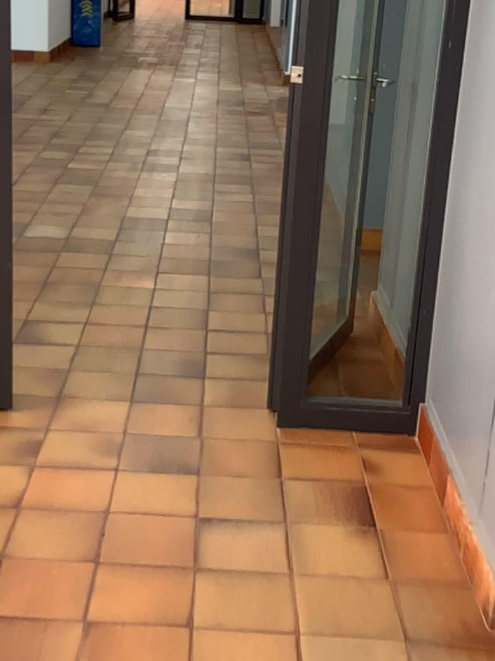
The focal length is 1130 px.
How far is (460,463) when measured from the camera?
3.25 meters

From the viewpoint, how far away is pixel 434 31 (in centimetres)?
348

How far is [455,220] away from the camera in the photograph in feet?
11.1

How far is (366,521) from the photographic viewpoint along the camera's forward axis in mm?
3205

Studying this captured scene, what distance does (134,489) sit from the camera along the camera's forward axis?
130 inches

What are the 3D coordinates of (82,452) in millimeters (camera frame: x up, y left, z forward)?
(-375, 510, 3488)

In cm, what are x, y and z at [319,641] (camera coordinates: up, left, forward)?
(-71, -16, 266)

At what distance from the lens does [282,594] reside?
2.83 metres

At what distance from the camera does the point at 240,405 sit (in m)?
3.93

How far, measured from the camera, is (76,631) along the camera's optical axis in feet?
8.63

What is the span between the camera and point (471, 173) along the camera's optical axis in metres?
3.22
